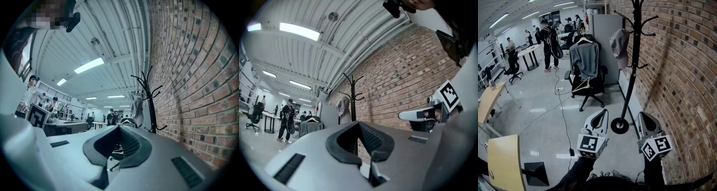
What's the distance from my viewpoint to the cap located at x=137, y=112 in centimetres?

approx. 50 cm

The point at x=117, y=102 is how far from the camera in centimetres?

approx. 410 cm

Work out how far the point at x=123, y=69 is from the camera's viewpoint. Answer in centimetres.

approx. 223 cm

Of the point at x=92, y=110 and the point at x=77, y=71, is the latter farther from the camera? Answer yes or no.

no

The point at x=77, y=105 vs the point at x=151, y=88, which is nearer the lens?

the point at x=151, y=88

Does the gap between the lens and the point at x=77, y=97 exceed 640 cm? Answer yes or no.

no

